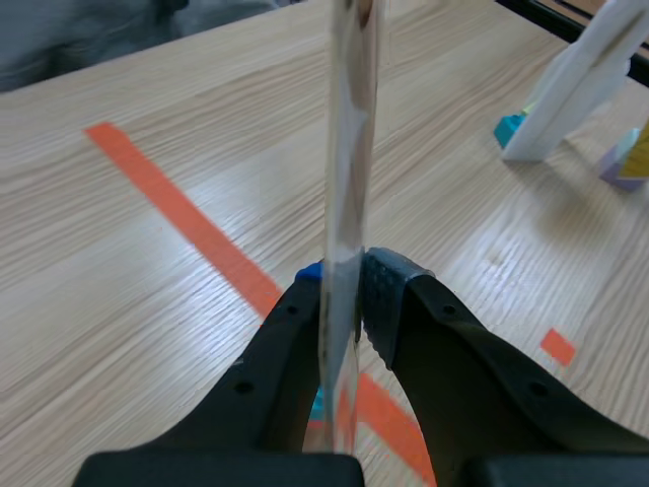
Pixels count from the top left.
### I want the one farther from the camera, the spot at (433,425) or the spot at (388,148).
The spot at (388,148) lies farther out.

